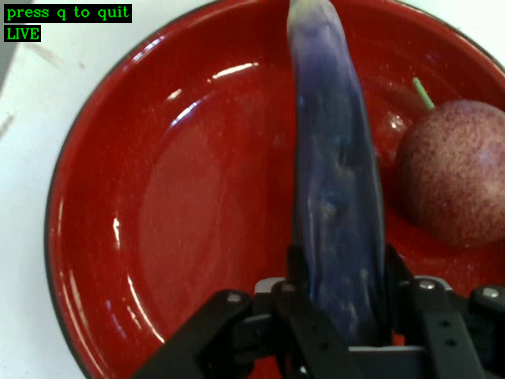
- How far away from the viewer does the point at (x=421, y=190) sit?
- 0.210 m.
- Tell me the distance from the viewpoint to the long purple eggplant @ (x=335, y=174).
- 0.176 m.
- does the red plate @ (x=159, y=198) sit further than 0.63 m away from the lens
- No.
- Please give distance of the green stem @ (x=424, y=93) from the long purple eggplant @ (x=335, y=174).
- 0.082 m.
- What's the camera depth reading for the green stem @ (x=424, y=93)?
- 0.227 m.
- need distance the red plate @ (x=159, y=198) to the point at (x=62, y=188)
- 0.050 m.
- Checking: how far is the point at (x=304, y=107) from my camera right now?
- 0.186 m.
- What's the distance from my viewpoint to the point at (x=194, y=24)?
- 0.253 m.
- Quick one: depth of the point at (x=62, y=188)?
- 0.230 m.
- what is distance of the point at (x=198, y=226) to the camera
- 0.254 m.
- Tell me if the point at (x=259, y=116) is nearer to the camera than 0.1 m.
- No.
